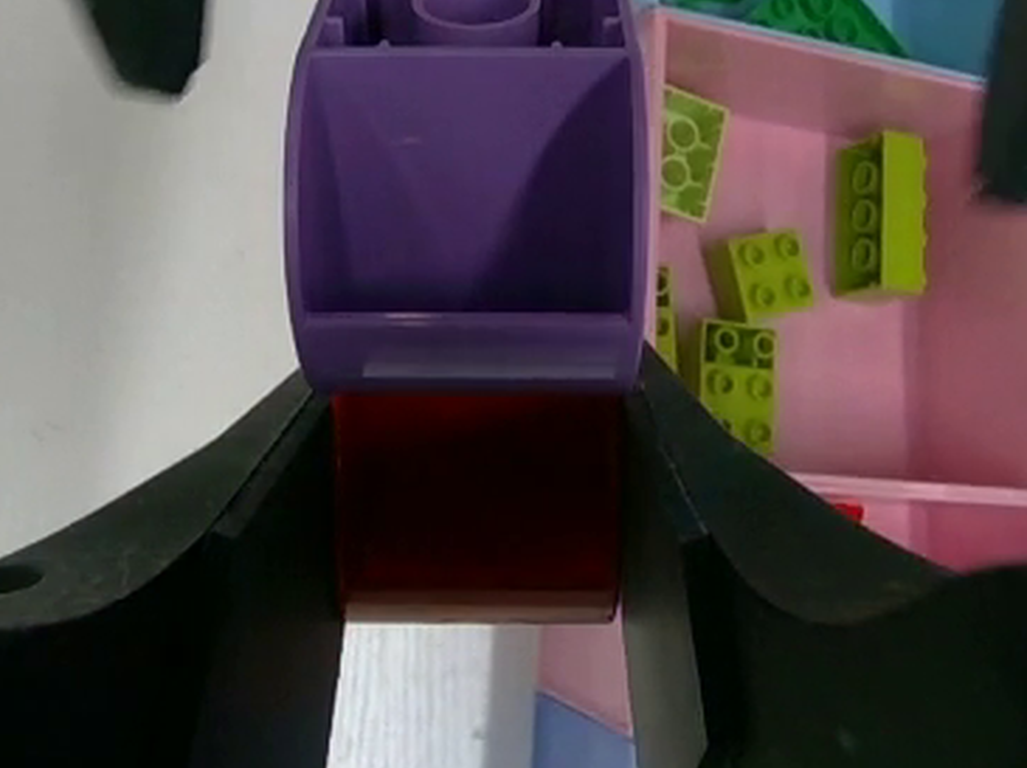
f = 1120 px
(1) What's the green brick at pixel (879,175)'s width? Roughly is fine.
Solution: 35 millimeters
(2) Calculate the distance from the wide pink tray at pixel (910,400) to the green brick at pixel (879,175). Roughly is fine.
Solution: 93 millimeters
